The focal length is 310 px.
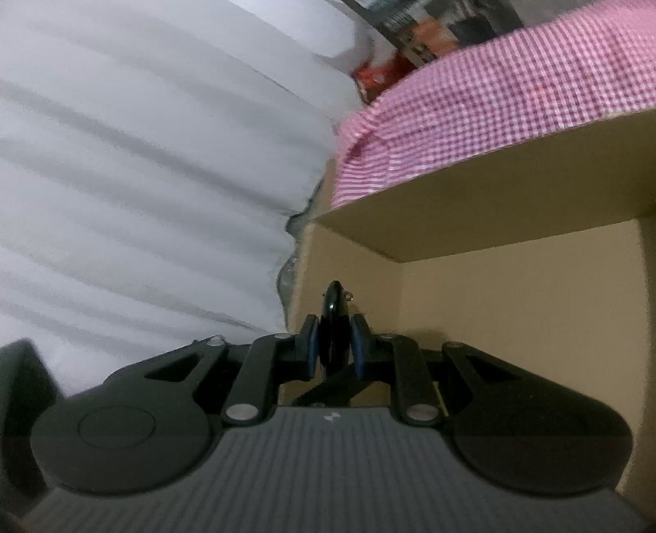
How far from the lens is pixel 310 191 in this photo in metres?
1.347

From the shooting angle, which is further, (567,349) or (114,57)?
(114,57)

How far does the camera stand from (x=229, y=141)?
1102 millimetres

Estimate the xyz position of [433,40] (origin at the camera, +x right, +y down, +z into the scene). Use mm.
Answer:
(337, -706, 790)

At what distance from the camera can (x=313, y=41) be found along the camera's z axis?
3.584 ft

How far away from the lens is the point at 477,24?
0.688 meters

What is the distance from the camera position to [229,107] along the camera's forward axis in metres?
1.066

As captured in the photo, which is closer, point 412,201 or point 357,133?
point 412,201

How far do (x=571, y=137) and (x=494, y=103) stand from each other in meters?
0.193

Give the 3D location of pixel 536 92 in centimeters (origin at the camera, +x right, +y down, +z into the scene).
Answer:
(20.0, -15.8, 21.8)

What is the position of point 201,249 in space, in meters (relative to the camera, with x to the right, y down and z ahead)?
(-0.489, -0.015, 1.074)

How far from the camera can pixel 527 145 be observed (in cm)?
11.8

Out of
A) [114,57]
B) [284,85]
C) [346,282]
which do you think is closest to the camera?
[346,282]

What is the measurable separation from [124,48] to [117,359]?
117.3cm

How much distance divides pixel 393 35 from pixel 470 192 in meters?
0.932

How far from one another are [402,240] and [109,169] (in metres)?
1.060

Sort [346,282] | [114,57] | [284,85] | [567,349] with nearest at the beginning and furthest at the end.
1. [567,349]
2. [346,282]
3. [114,57]
4. [284,85]

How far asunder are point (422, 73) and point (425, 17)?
0.685m

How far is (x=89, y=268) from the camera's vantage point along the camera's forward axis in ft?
2.552

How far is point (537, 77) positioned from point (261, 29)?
114.5 cm

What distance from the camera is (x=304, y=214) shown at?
4.417 feet

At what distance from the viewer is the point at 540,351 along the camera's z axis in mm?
175

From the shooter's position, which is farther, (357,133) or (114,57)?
(114,57)
